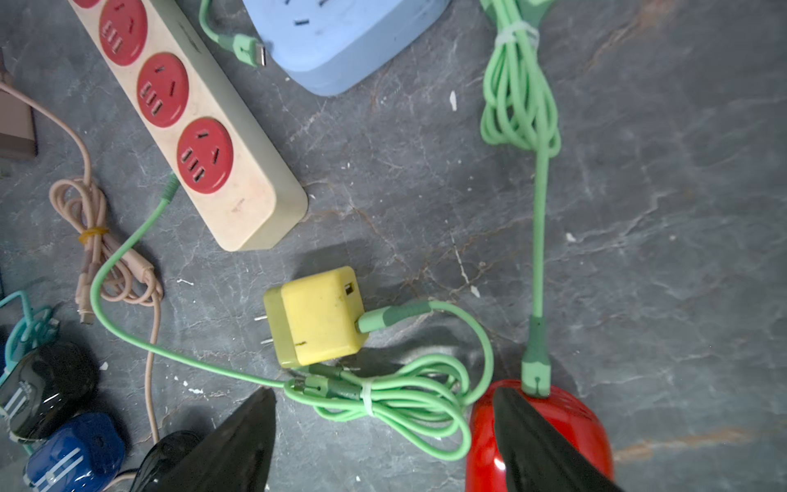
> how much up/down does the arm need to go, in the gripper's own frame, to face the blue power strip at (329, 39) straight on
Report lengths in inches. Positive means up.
4.3
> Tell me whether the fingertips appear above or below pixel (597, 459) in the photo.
above
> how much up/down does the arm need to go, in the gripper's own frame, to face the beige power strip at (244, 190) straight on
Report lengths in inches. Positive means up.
1.9
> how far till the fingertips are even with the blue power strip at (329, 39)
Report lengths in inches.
3.3
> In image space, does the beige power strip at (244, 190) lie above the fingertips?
yes
